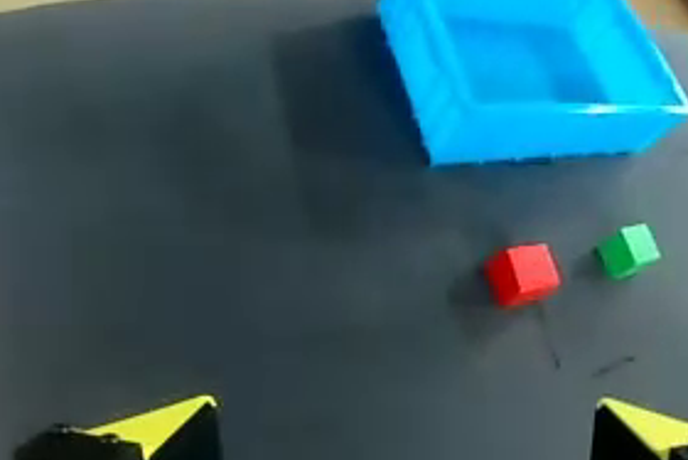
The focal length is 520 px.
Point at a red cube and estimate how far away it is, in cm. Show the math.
Location: (519, 274)
Edges: (489, 285), (554, 263)
Apparent span = √((554 - 489)² + (285 - 263)²) = 69 px
Actual span ≈ 4.3 cm
Distance = focal length × actual span / apparent span = 520 × 4.3 / 69 = 32.4 cm
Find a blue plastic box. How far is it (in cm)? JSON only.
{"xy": [524, 60], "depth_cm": 43.6}
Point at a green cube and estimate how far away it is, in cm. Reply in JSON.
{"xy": [630, 249], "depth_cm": 34.0}
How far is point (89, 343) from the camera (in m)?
0.235
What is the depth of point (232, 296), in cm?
27.4
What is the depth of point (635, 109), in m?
0.347
